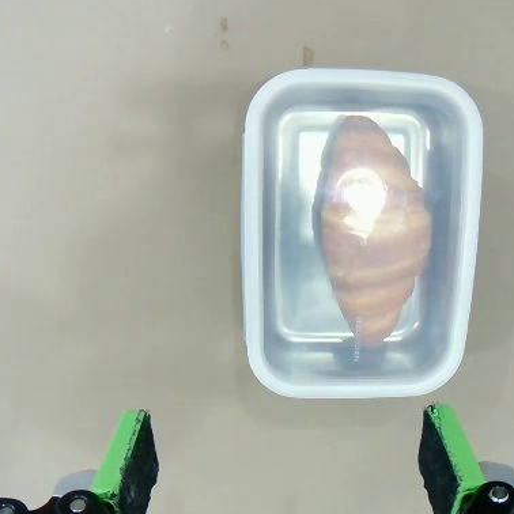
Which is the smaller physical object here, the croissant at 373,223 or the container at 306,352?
the croissant
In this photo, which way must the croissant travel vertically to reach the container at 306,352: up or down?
down
